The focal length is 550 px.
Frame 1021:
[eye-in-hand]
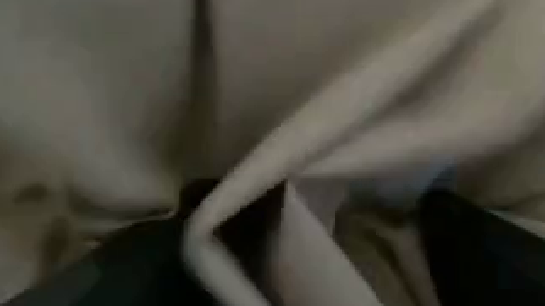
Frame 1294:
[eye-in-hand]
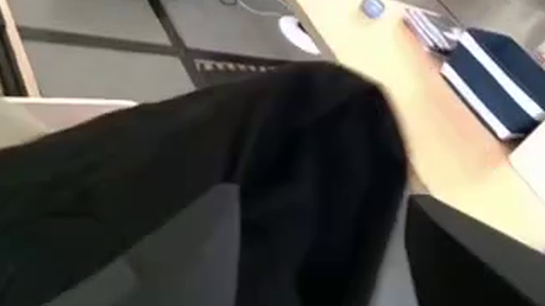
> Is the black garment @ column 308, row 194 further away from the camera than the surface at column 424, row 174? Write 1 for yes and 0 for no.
0
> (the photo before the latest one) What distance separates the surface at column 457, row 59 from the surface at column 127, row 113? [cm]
6.0 centimeters
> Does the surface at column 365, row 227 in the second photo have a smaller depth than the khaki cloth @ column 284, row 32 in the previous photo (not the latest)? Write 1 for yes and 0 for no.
0
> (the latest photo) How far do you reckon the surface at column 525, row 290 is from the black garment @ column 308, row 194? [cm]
14.6 centimeters
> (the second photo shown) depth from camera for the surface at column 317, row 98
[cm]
20.8 centimeters
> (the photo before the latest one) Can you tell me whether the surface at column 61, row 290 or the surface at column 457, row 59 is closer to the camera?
the surface at column 61, row 290
